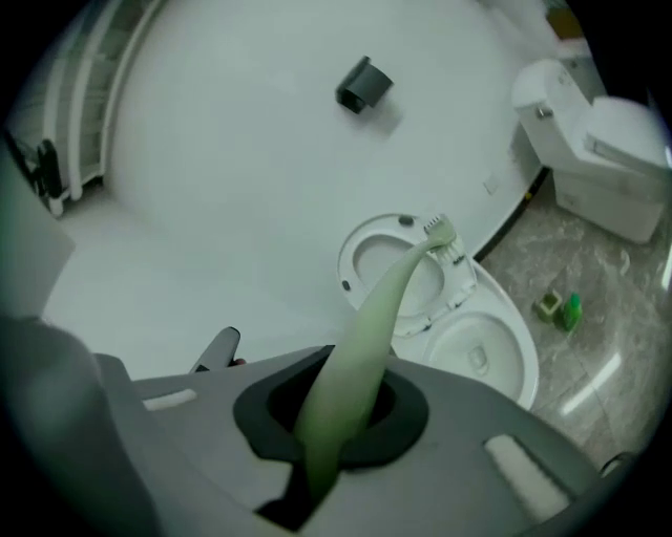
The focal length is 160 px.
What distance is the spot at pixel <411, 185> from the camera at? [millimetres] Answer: Looks like 570 mm.
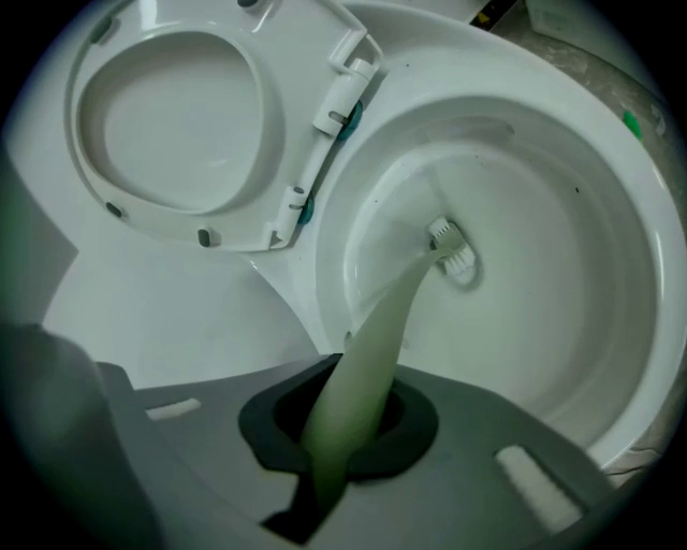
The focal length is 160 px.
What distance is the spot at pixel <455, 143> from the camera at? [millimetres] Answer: Looks like 126 mm.
